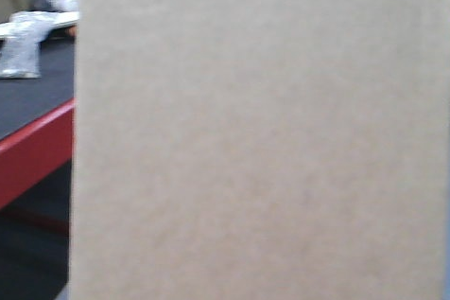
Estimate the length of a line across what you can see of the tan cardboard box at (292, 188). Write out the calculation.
Physical size ≈ 5.4 cm
Opposite edges: (72, 182), (447, 193)
Size in pixels = √((447 − 72)² + (193 − 182)²) = 375 px
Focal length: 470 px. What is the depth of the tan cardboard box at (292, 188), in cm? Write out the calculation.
Depth = focal length × physical size ÷ size in pixels = 470 × 5.4 ÷ 375 = 6.8 cm
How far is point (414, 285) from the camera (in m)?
0.067
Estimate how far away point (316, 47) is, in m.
0.067
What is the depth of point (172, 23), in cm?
6.8
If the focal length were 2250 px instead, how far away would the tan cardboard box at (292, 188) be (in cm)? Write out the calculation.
Depth = focal length × physical size ÷ size in pixels = 2250 × 5.4 ÷ 375 = 32.4 cm
